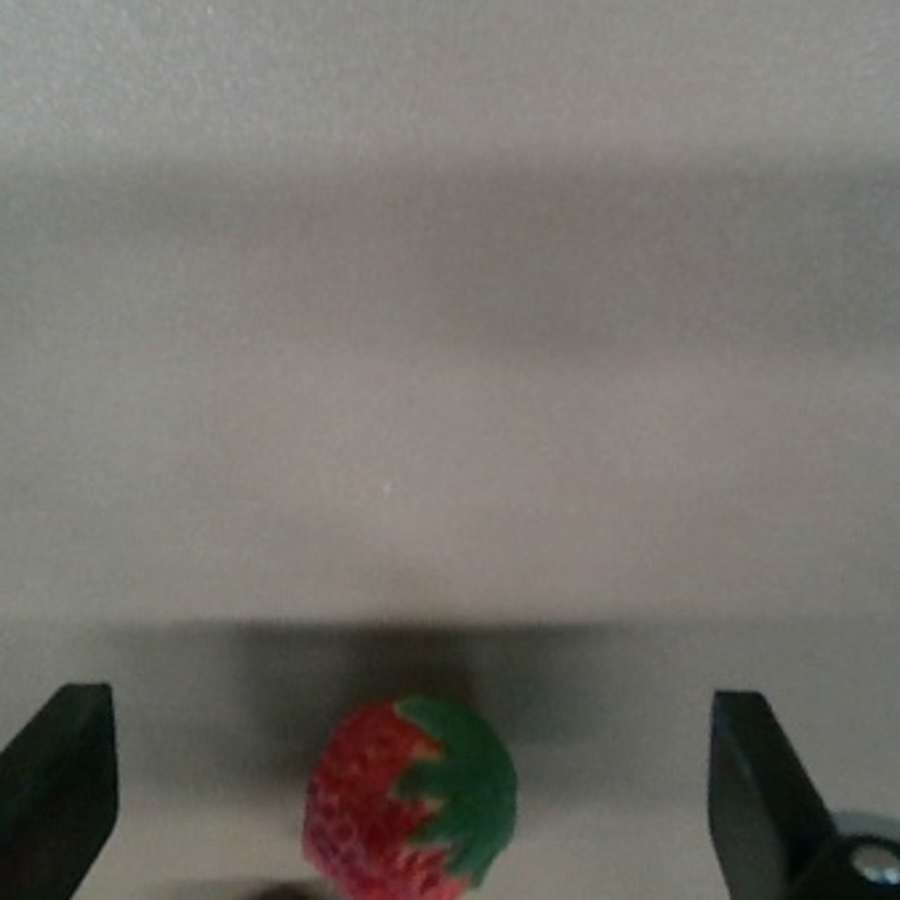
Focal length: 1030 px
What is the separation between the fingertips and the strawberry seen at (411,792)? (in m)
0.013 m.

